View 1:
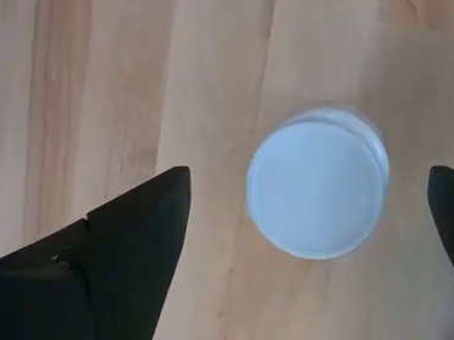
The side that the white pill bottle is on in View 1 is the right.
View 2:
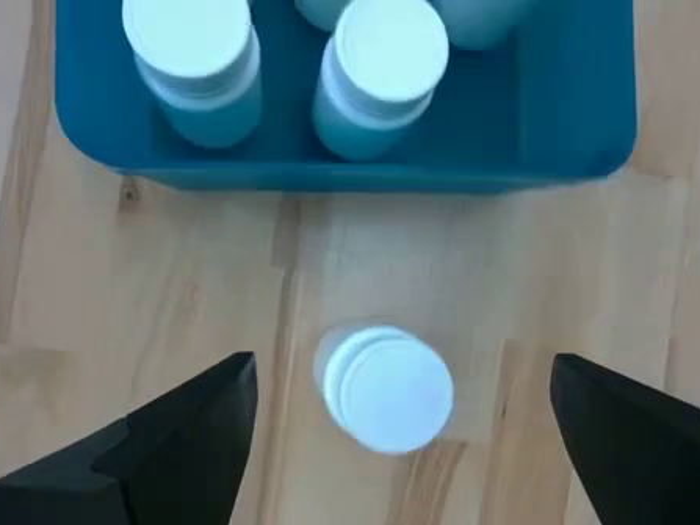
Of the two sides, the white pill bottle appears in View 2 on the left.
